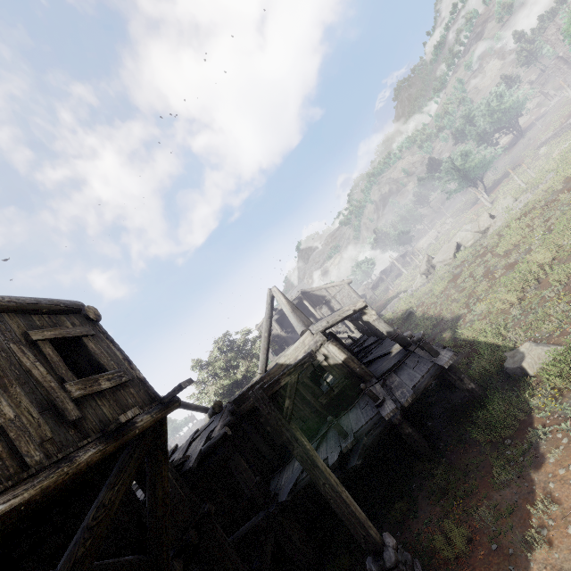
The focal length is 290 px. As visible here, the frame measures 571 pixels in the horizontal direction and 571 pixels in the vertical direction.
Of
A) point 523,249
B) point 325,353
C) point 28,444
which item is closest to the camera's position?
point 28,444

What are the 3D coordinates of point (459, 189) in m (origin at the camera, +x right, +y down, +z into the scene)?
(31.12, -17.11, 50.94)

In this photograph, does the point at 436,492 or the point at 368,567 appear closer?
the point at 368,567

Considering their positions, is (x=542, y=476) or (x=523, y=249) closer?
(x=542, y=476)

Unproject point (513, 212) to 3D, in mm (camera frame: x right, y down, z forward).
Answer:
(15669, -4998, 19625)

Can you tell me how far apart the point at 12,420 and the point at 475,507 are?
812cm

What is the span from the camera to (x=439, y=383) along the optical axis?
452 inches

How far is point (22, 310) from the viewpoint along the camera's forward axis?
4992 millimetres

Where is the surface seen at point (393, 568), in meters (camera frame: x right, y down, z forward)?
(1.85, 4.83, 4.86)

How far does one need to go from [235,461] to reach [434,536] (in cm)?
584

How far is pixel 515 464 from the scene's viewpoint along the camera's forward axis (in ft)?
19.6

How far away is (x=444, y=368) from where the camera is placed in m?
8.51

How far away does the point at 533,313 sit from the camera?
10.1m

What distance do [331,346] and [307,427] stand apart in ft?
10.8

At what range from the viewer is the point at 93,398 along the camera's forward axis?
484 cm

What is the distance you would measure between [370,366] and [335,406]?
3.08m

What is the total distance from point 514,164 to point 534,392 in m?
64.2

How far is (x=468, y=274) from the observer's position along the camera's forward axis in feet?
57.7

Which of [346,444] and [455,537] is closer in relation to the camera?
[455,537]

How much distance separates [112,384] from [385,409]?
280 inches

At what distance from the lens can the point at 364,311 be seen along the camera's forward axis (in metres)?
11.6

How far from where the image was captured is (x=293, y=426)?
18.2 feet

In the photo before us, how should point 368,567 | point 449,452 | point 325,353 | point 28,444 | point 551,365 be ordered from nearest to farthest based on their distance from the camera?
point 28,444 < point 368,567 < point 551,365 < point 449,452 < point 325,353
